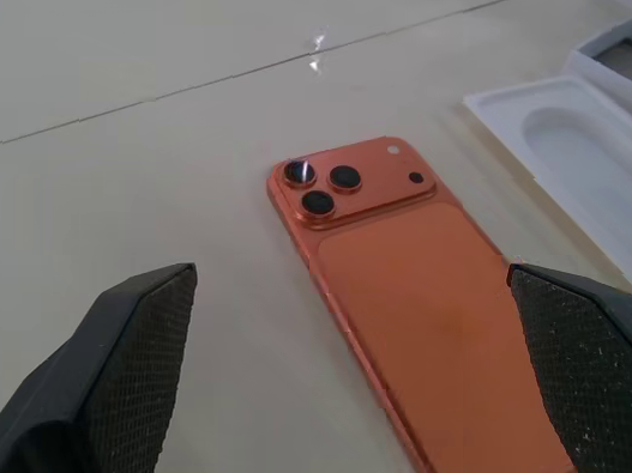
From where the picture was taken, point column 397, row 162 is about 0.237m away.
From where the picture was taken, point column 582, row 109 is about 0.287m away.
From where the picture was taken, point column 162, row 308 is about 0.081m away.
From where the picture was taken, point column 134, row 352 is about 0.068m away.
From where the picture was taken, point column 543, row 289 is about 0.089m away.
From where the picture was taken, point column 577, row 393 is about 0.077m away.
